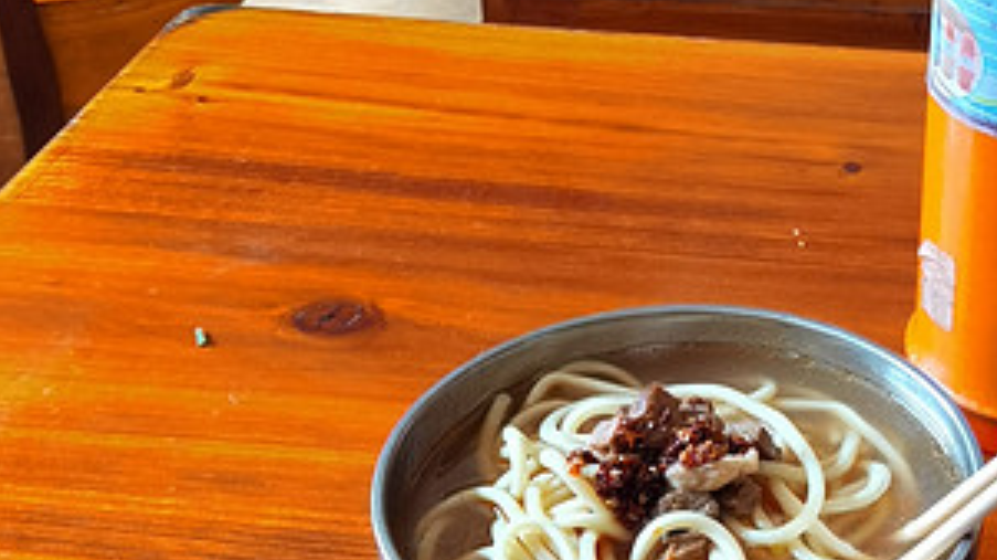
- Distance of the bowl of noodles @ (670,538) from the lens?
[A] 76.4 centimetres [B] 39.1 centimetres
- A
